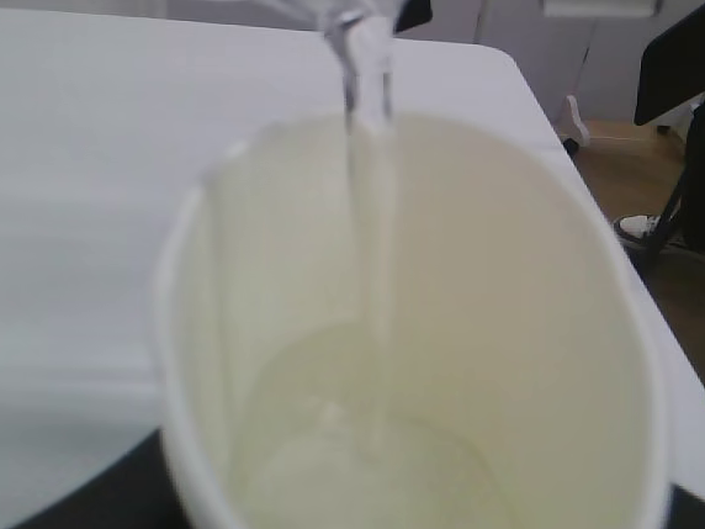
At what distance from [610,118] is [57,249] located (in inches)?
79.23

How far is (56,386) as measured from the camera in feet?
0.644

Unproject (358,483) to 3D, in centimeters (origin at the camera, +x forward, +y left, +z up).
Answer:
(15.0, -0.1, -5.4)

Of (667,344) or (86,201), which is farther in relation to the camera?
(86,201)

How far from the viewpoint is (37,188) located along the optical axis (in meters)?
0.283

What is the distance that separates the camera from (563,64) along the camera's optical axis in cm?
179.4

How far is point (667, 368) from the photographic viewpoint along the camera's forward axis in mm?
219

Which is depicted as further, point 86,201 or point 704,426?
point 86,201

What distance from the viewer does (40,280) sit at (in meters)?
0.234

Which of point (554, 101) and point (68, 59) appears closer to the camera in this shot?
point (68, 59)

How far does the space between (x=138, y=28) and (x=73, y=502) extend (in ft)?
1.469

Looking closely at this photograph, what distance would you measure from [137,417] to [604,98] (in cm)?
198.9

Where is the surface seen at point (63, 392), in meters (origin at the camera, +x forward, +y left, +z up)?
(0.195, 0.091, -0.040)

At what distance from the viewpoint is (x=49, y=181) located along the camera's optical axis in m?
0.288

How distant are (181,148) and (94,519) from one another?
27.3 cm

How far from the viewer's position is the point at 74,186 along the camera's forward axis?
286 millimetres

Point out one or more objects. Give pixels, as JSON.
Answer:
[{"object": "shoe", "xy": [645, 228]}]

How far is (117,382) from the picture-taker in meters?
0.199
